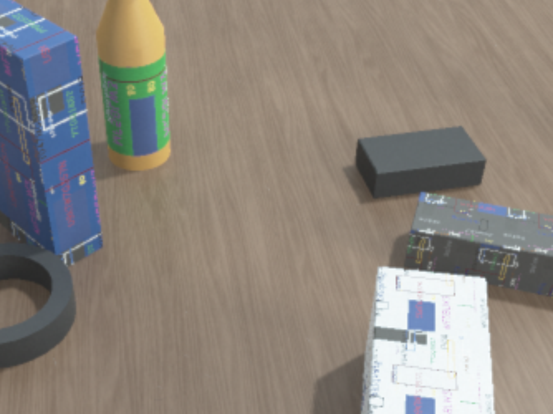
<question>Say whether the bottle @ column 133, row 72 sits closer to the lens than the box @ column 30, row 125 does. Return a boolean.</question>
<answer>False</answer>
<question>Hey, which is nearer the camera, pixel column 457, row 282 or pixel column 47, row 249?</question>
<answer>Pixel column 457, row 282</answer>
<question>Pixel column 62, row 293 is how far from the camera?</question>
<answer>~611mm</answer>
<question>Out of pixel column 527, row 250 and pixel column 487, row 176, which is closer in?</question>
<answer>Pixel column 527, row 250</answer>
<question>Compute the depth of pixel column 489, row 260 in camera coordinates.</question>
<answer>~657mm</answer>
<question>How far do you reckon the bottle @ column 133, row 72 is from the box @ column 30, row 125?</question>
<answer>~144mm</answer>
